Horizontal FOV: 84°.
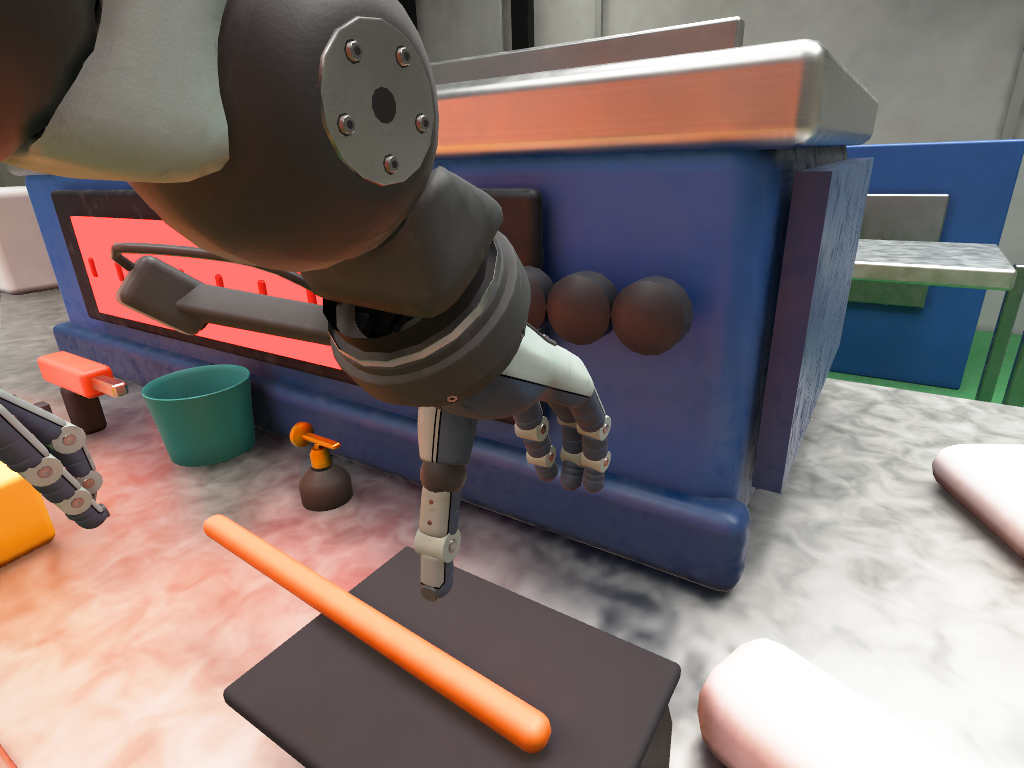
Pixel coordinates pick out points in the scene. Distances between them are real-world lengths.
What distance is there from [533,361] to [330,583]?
0.385 m

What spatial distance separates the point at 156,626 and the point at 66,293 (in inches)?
45.55

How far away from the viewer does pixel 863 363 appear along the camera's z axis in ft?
11.246

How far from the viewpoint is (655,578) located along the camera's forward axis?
25.70 inches

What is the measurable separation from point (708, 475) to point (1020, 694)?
1.023ft

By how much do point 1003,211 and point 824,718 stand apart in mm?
3504

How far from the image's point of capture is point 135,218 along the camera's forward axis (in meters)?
1.046

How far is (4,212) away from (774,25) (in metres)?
4.946

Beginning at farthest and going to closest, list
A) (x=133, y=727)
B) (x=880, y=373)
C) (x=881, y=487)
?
1. (x=880, y=373)
2. (x=881, y=487)
3. (x=133, y=727)

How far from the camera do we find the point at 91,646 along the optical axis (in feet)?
1.927

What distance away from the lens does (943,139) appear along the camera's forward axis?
4.036 meters

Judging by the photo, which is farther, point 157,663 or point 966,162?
point 966,162

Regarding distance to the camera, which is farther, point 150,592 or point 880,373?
point 880,373

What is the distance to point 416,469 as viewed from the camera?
82.9 centimetres

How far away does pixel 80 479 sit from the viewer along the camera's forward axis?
273mm

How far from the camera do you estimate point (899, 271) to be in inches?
89.32

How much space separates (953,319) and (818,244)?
3354 mm

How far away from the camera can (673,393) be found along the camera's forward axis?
1.974 feet

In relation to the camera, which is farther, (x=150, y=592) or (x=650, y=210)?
(x=150, y=592)

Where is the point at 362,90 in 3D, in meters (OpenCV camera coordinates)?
(-0.028, -0.055, 0.107)

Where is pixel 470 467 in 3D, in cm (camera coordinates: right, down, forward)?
(-5.5, 11.1, 76.5)

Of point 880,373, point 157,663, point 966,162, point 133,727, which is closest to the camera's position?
point 133,727

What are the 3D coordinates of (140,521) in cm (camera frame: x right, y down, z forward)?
(-51.4, 19.0, 79.4)
